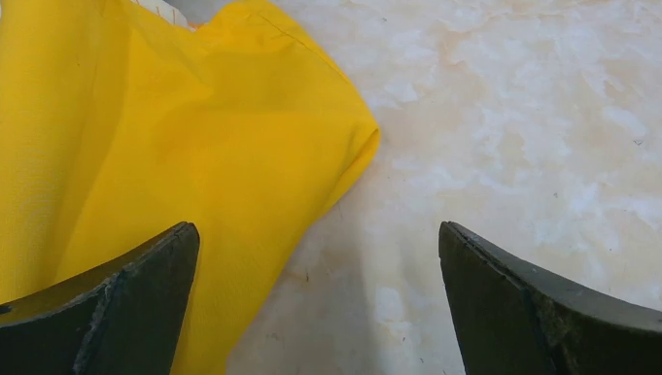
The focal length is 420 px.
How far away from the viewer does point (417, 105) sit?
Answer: around 25.4 centimetres
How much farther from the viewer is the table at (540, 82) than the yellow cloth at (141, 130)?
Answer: around 8.8 centimetres
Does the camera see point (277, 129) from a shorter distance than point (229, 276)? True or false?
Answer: false
